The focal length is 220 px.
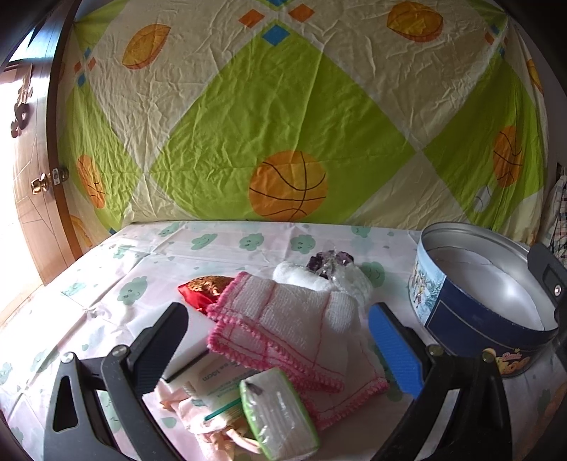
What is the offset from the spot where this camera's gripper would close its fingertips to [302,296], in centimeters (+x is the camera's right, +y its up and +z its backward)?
(2.0, -0.7, -3.3)

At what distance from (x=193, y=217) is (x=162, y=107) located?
258 millimetres

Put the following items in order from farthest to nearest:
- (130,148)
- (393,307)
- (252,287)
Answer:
(130,148)
(393,307)
(252,287)

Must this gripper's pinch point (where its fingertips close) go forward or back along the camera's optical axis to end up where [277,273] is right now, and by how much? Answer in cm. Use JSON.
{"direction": "forward", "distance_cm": 13.1}

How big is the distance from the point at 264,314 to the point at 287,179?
0.289 meters

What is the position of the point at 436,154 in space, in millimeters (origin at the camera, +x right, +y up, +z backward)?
(313, 174, -314)

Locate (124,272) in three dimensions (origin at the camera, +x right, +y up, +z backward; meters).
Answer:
(-0.262, -0.051, -0.302)

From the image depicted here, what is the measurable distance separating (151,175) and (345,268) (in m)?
0.434

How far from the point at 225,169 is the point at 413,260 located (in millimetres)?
370

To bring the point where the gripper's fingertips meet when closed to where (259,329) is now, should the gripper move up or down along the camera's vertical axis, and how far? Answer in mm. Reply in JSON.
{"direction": "down", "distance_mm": 20}

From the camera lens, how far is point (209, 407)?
0.329 ft

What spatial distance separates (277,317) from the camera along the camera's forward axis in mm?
139

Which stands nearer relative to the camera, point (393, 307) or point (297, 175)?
point (393, 307)

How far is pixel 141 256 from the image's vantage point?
1.140ft

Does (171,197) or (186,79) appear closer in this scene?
(186,79)

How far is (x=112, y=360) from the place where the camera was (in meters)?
0.055

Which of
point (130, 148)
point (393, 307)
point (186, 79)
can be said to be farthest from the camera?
point (130, 148)

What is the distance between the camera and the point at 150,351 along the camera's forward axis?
0.067m

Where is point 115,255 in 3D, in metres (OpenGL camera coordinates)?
(-0.330, -0.027, -0.352)

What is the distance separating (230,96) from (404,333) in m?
0.401

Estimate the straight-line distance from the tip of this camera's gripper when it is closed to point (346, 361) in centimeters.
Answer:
7.0

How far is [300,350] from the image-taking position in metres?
0.125

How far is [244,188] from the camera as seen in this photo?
0.397 metres

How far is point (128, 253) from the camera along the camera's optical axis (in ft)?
1.174

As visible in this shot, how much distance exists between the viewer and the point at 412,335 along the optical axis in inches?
2.83

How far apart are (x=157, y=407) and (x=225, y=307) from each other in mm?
116
